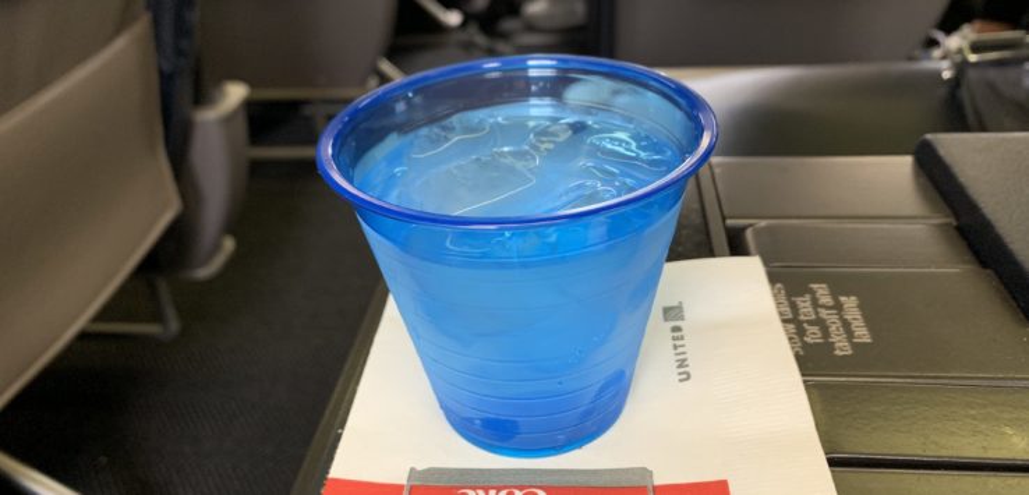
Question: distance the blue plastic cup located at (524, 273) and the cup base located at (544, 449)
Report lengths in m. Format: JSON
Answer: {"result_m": 0.058}

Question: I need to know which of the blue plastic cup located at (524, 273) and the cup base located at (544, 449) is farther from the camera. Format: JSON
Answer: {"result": "cup base"}

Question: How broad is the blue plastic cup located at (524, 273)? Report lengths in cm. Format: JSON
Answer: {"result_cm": 8.2}

